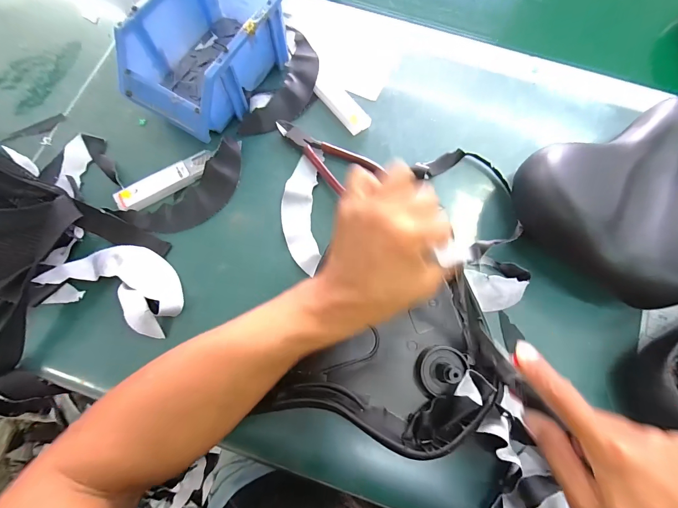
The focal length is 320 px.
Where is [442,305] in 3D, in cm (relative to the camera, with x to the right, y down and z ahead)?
(9.3, 4.6, 28.6)

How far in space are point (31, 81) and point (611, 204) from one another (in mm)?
666

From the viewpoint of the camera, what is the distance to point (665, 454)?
0.165 metres

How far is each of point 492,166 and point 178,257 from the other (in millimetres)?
357

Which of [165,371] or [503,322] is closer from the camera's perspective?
[165,371]

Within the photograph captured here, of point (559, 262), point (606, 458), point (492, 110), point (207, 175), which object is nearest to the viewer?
point (606, 458)

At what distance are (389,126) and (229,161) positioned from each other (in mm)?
191

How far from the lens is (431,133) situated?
381 mm

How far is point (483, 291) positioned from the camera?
323 mm

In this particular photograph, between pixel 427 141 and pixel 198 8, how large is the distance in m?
0.318

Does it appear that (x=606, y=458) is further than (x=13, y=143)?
No

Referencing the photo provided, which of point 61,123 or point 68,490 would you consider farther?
point 61,123

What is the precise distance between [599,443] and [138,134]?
19.57 inches

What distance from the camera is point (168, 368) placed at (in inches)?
8.41

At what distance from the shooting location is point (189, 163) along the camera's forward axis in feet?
1.149

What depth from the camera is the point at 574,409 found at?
190 millimetres

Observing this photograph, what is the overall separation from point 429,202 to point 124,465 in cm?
24.7

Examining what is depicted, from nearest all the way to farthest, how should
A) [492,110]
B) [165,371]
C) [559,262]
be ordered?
[165,371] → [559,262] → [492,110]

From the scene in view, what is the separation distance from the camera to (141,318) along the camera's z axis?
0.966 ft

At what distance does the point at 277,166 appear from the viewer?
359 mm

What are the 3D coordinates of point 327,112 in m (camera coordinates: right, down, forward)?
(-0.014, -0.169, 0.382)

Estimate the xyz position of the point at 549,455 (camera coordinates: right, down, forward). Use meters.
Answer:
(0.132, 0.126, 0.200)

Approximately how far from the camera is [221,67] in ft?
1.012
